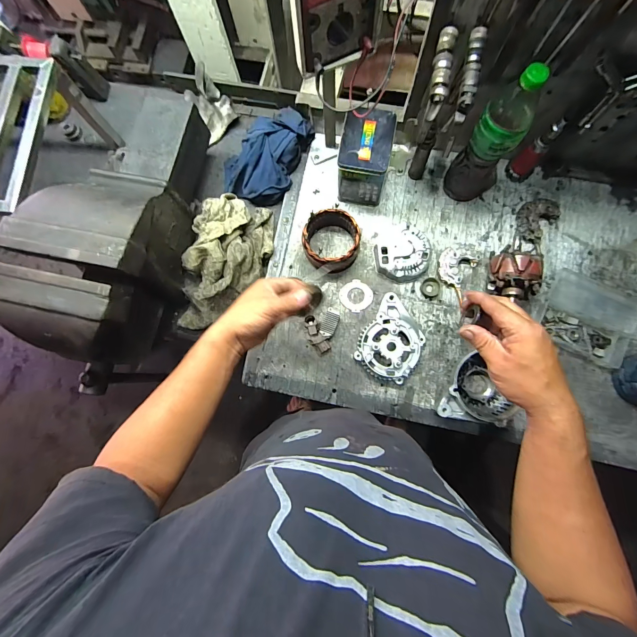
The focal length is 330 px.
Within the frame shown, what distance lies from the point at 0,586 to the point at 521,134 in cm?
75.3

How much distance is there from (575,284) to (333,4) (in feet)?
2.124

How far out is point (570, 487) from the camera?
0.349m

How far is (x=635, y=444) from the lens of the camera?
1.997 feet

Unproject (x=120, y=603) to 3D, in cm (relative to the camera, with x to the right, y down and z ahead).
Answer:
(-11.2, 16.2, 18.5)

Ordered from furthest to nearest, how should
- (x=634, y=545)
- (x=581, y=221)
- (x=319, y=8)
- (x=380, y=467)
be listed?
(x=634, y=545), (x=581, y=221), (x=319, y=8), (x=380, y=467)

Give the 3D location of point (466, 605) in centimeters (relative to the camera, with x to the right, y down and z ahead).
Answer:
(10.0, 19.3, 21.9)

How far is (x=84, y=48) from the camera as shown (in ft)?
3.316

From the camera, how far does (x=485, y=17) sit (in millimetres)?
443

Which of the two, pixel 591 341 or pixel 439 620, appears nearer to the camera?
pixel 439 620

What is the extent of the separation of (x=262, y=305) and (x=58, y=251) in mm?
302

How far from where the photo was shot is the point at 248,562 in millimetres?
216

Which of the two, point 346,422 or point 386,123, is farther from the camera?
point 386,123

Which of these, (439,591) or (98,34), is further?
(98,34)

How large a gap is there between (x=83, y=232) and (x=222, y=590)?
0.483 meters

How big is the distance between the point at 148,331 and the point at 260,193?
378 mm

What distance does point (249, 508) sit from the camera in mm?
259

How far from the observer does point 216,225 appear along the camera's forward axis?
2.131 feet

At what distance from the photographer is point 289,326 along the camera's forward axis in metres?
0.680

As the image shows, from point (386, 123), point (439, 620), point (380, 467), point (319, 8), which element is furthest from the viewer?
point (386, 123)

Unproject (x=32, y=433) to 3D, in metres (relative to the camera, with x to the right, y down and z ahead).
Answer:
(-1.355, 0.546, 1.545)

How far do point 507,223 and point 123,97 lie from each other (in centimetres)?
101.0

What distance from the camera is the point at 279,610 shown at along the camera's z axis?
19.4 cm
